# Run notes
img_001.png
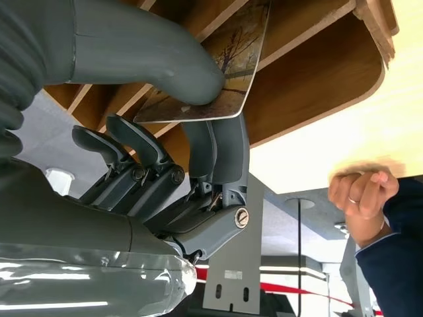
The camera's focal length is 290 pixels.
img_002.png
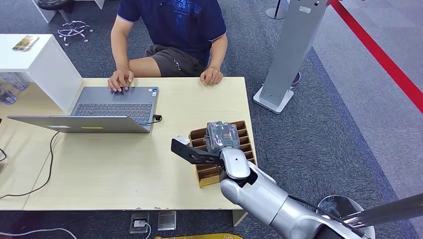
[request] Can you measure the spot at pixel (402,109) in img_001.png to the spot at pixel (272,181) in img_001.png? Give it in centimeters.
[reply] Roughly 22.3 cm
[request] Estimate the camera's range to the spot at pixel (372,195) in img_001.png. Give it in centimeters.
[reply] Roughly 35.9 cm
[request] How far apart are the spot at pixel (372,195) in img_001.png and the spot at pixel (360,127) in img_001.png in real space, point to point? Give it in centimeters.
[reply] Roughly 10.3 cm
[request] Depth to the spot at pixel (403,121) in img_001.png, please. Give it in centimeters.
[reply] Roughly 29.5 cm
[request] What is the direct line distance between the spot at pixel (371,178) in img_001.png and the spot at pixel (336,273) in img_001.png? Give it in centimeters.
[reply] Roughly 286.4 cm
